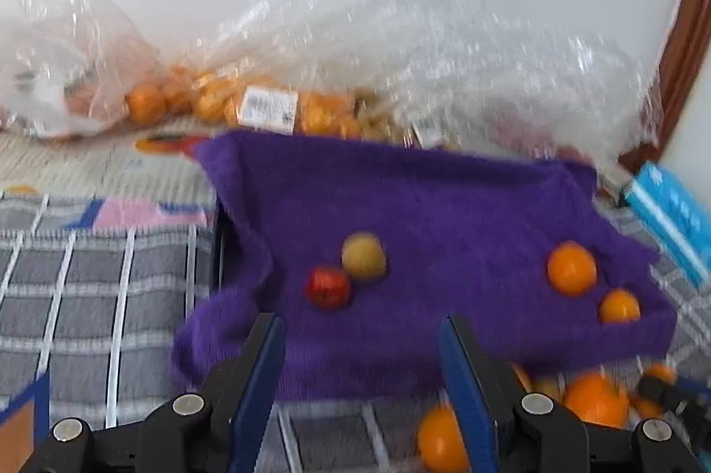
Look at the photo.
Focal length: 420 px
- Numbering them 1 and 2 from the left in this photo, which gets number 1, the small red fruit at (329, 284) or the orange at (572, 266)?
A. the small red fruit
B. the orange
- A. the small red fruit
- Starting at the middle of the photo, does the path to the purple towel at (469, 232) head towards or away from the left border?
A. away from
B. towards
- A. away from
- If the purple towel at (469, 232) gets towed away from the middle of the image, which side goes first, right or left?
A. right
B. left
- A. right
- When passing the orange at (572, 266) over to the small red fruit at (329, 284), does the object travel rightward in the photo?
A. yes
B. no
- B. no
